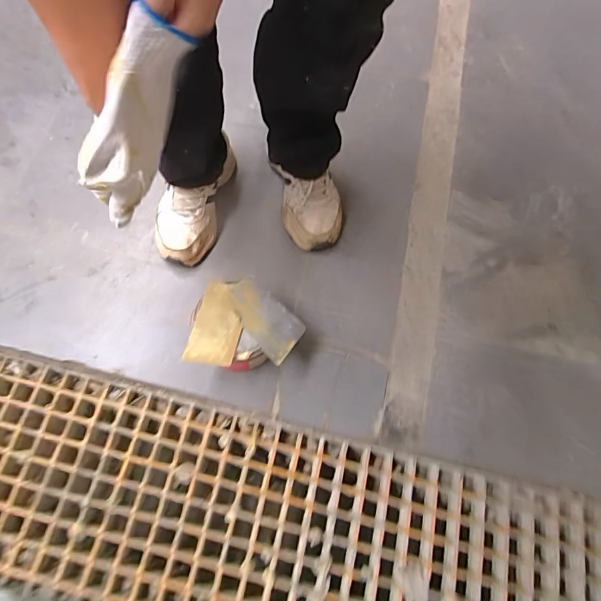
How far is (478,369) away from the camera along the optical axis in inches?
29.06

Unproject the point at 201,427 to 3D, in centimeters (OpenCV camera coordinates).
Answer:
(-17.0, 21.7, 69.2)

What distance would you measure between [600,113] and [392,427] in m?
0.88

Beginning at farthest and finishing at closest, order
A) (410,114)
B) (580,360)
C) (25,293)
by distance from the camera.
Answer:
(410,114)
(580,360)
(25,293)

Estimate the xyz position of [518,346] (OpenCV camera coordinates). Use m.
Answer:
(0.379, 0.083, 0.767)

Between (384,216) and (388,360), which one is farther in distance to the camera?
(384,216)

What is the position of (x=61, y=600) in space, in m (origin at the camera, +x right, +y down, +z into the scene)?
(-0.340, 0.427, 0.547)

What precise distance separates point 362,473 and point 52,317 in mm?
586

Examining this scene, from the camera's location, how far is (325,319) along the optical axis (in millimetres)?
743

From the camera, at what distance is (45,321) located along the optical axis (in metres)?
0.68

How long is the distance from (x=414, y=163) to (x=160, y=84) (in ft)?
2.14

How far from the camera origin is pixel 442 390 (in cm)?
72.2

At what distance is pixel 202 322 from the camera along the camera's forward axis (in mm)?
632

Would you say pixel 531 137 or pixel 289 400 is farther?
pixel 531 137

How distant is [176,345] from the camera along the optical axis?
70.4 centimetres

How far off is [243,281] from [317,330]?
0.16 meters

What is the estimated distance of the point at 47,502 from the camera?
605mm

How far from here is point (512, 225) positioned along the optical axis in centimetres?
87.4

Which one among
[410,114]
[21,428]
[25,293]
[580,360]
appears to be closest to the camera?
[21,428]

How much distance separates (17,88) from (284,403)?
0.88 meters

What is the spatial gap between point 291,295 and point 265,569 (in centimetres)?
43.9

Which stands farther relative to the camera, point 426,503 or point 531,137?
point 531,137

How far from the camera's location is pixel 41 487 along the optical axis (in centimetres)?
60.0
